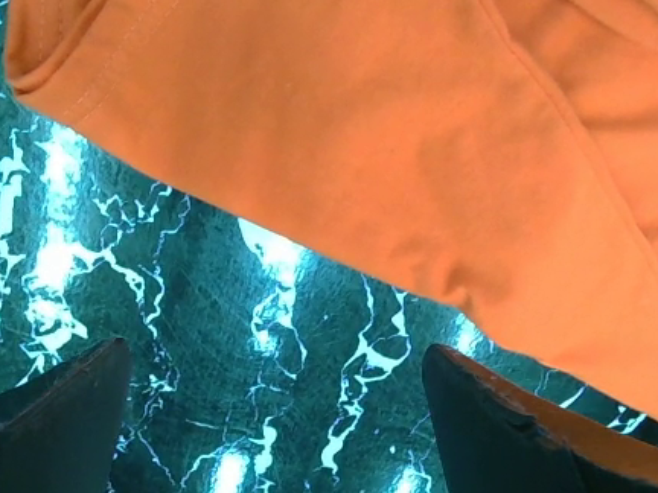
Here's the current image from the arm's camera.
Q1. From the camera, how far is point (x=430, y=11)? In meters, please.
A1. Point (x=430, y=11) sits about 0.213 metres away.

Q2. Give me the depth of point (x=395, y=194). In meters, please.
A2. It's 0.237 metres away.

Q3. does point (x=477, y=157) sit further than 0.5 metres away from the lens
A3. no

